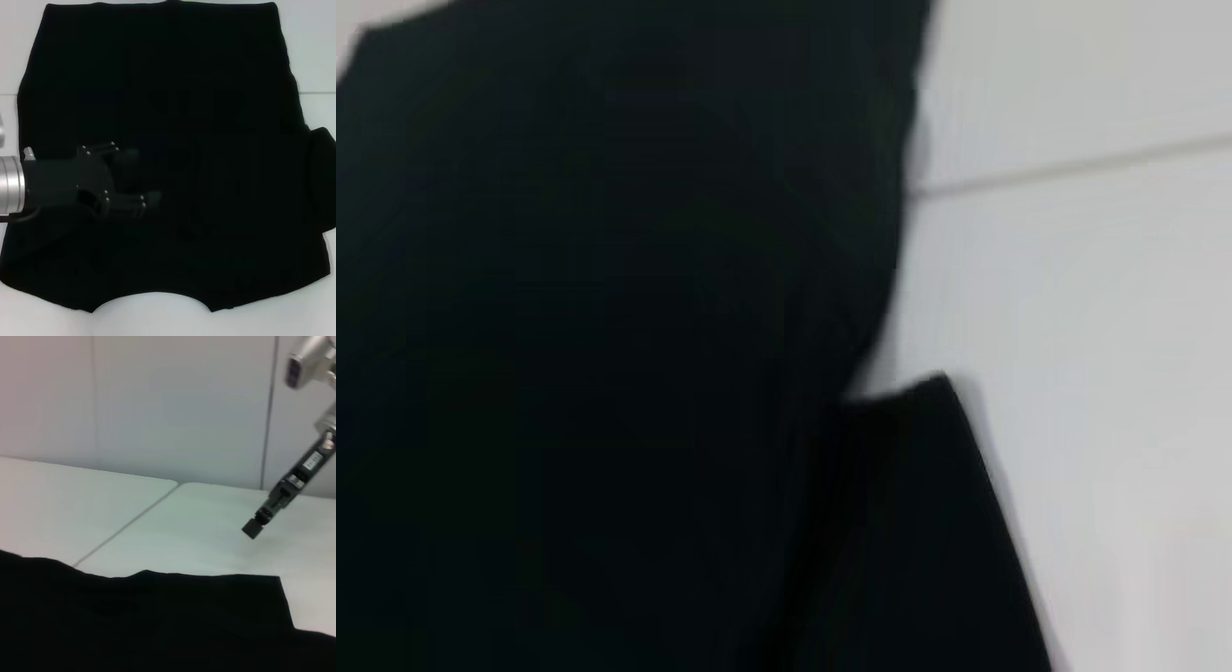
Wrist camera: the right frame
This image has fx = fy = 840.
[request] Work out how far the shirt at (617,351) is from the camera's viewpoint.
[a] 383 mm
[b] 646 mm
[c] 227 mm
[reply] a
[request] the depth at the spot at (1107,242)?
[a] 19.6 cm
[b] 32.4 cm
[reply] b
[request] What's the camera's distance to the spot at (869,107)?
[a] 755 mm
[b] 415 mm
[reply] b
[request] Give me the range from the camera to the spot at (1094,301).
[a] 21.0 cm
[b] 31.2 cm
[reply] b
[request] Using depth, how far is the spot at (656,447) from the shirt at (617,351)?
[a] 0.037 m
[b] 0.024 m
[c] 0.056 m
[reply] c
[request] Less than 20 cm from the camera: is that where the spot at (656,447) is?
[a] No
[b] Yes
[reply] a
